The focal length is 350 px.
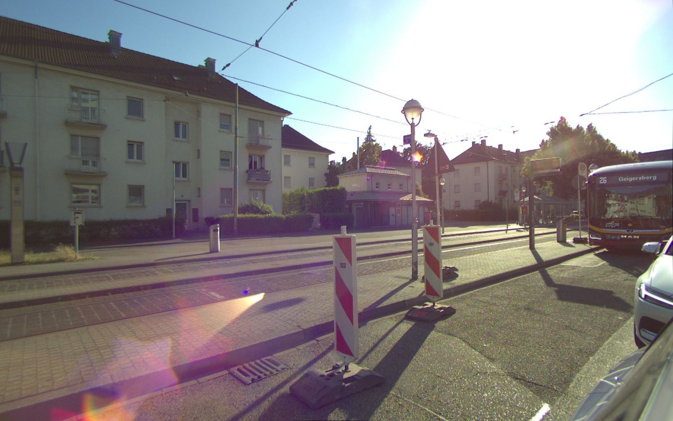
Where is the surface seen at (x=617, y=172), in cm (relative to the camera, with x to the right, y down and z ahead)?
(1028, -117, 1255)

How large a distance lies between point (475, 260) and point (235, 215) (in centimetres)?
1749

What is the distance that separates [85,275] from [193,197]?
59.7 ft

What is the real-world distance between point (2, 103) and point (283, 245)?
17904 millimetres

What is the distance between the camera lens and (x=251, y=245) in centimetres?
1682

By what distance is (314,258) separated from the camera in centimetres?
1092

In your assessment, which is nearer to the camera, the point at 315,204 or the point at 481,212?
the point at 315,204

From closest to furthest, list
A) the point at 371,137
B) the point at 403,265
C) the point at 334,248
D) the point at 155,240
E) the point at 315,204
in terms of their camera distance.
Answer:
1. the point at 403,265
2. the point at 334,248
3. the point at 155,240
4. the point at 315,204
5. the point at 371,137

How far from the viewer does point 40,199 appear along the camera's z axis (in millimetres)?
20325

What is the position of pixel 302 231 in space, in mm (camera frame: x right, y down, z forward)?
(-2263, 1835, 26390)

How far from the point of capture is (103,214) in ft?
73.5

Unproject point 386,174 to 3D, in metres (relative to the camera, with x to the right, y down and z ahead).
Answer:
(5.89, -3.28, 37.41)

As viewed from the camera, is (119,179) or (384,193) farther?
(384,193)

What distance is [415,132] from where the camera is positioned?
7525 millimetres

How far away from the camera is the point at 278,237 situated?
71.3 feet

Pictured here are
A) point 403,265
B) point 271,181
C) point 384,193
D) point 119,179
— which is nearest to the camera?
point 403,265

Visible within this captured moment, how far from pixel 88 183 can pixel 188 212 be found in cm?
664

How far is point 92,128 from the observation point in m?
22.0

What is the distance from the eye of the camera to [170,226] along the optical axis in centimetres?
2133

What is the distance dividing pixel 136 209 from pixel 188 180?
4299 millimetres

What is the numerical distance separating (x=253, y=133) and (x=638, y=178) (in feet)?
82.7

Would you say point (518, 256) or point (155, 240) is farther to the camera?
point (155, 240)

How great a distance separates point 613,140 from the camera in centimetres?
5650
